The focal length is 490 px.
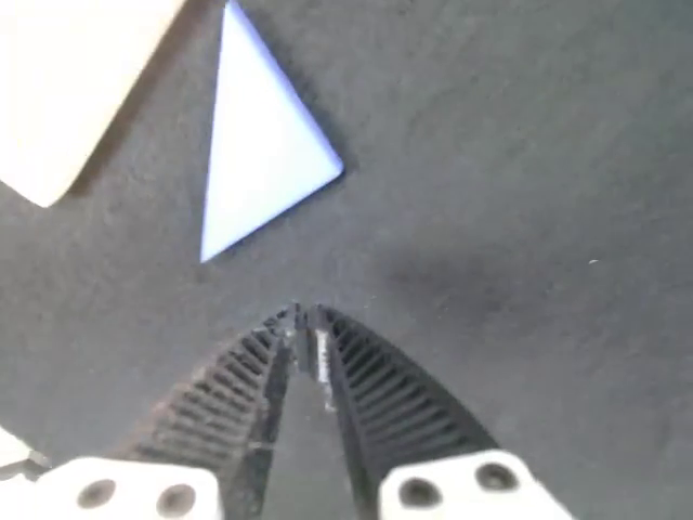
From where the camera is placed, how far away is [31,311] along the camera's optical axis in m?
0.164

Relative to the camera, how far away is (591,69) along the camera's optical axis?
0.127 metres

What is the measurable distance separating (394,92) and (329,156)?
0.079ft

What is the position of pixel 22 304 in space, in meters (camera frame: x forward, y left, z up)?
(0.163, 0.105, -0.017)

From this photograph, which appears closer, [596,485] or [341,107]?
[341,107]

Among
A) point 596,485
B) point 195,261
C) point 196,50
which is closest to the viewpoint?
point 196,50

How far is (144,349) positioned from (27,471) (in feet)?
0.276

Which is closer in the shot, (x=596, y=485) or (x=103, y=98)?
(x=103, y=98)

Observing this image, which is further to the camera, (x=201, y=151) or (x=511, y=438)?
(x=511, y=438)

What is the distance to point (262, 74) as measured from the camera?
0.127 meters

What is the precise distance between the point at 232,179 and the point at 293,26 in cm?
4.4

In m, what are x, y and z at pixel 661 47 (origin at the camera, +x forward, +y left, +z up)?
(0.124, -0.081, 0.052)

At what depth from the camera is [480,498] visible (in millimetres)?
72

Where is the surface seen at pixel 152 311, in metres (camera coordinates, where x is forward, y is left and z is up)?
(0.162, 0.062, -0.019)

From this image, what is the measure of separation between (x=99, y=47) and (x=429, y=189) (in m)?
0.095

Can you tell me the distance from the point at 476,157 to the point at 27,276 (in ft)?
0.472

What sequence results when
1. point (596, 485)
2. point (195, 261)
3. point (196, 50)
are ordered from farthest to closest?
point (596, 485) > point (195, 261) > point (196, 50)

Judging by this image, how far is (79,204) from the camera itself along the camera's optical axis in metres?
0.146

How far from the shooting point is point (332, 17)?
12.2 centimetres

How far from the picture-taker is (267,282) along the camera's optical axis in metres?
0.156

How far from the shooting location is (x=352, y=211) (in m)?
0.145

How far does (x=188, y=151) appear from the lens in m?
0.138

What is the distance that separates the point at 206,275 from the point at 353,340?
6.4 cm
